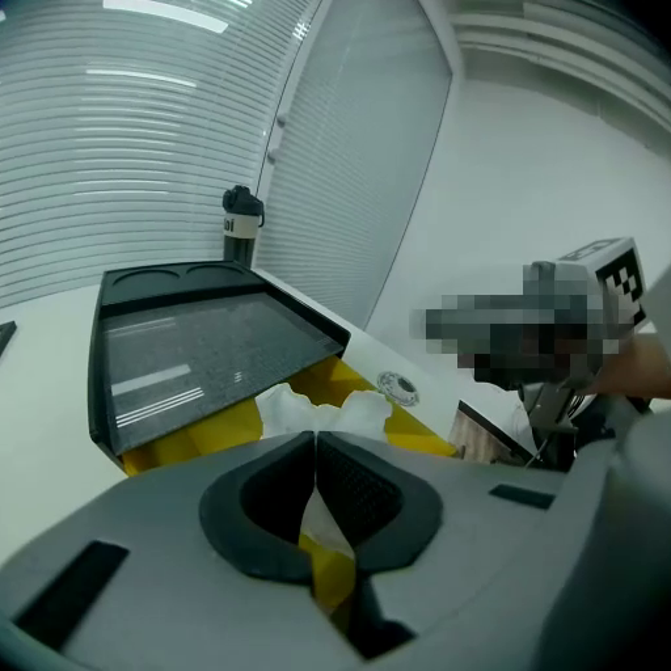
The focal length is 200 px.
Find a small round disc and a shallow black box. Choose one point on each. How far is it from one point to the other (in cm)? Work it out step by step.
Small round disc: at (397, 387), depth ≈ 26.3 cm
Shallow black box: at (207, 347), depth ≈ 14.8 cm
Difference across the image ≈ 21.4 cm
Depth difference = 26.3 - 14.8 = 11.5 cm
Straight-line distance = √(difference across the image² + depth difference²) = √(21.4² + 11.5²) = 24.3 cm
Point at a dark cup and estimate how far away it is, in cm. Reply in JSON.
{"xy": [240, 224], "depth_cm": 38.2}
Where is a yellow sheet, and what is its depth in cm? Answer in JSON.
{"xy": [344, 387], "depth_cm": 20.1}
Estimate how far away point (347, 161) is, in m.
0.57
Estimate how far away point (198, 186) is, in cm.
34.7
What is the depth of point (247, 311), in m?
0.21
